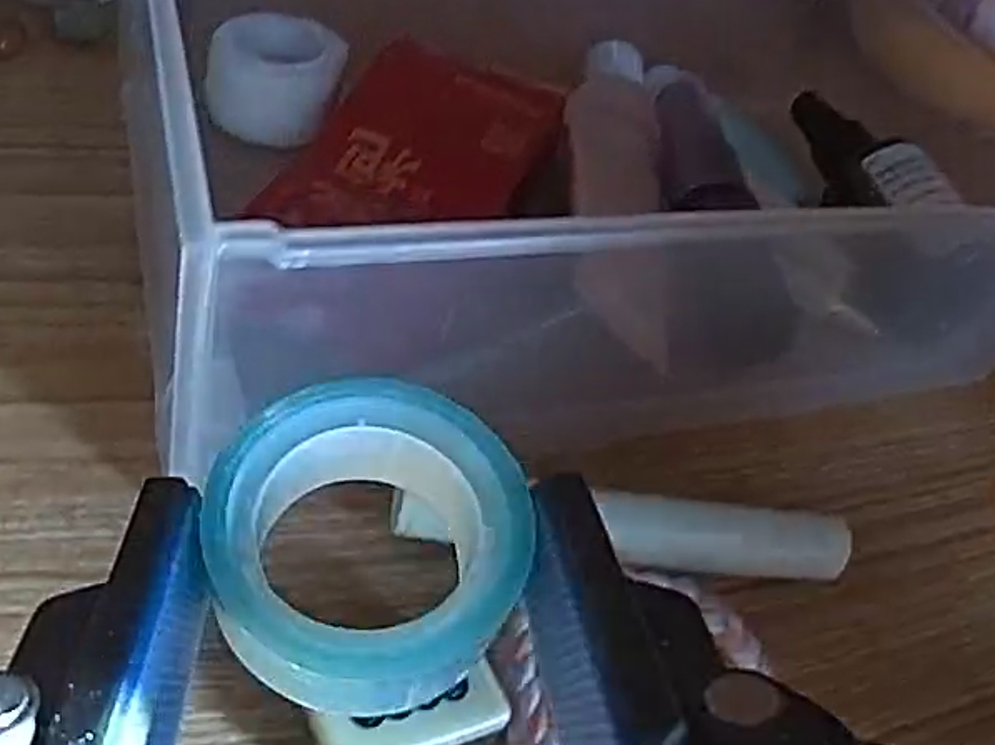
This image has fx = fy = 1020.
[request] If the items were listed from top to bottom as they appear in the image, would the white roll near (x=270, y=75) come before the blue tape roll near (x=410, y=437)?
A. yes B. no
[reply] A. yes
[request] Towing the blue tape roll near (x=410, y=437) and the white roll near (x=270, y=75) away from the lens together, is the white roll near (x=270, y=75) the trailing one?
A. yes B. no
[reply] B. no
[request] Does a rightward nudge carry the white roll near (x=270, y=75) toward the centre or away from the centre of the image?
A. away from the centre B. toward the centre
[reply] B. toward the centre
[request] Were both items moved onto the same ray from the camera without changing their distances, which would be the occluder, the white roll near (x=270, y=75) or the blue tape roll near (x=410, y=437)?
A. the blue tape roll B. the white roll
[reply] A. the blue tape roll
